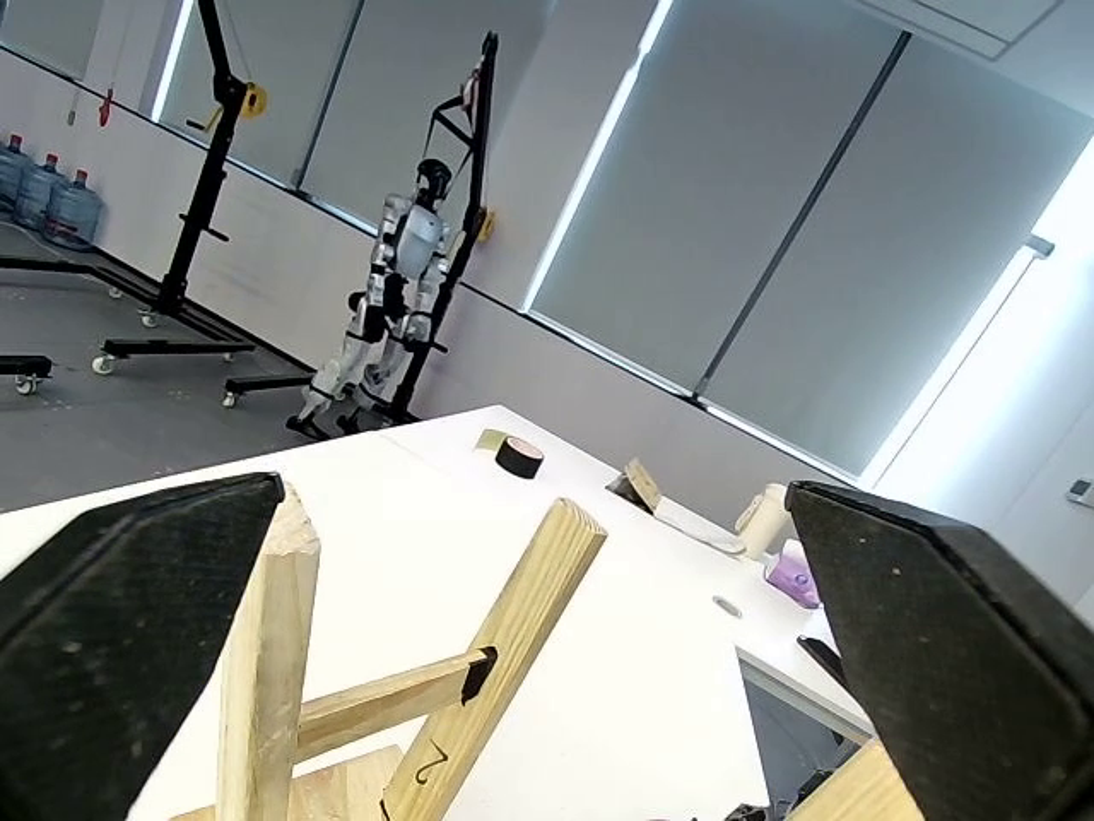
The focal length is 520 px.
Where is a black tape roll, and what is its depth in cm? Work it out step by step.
Pixel: (518, 457)
Edge pixels: (499, 447), (539, 467)
Size in the image = sqrt((539 - 499)^2 + (467 - 447)^2) = 45 px
Real size ≈ 8.8 cm
Depth = focal length * real size / size in the image = 520 * 8.8 / 45 = 101.7 cm
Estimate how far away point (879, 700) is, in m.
0.070
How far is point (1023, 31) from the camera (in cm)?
174.8
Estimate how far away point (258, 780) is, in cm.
15.0
